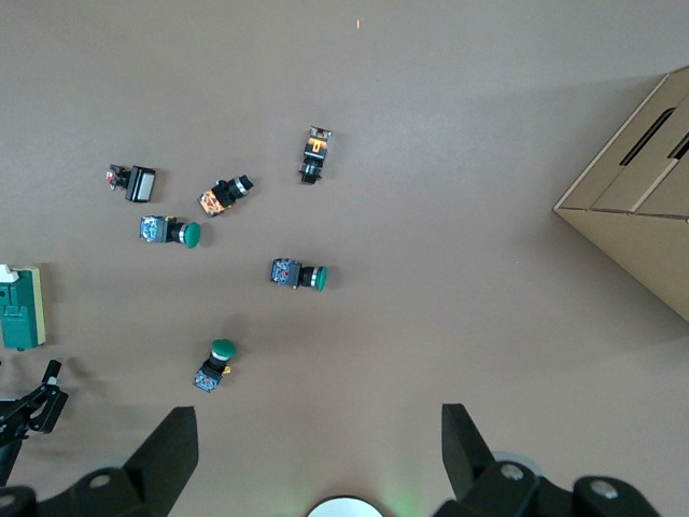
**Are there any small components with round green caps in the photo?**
Yes, there are several small components with round green caps.

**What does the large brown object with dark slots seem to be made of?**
It seems to be made of cardboard.

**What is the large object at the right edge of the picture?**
It appears to be a brown box with slots in it.

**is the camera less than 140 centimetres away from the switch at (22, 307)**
yes

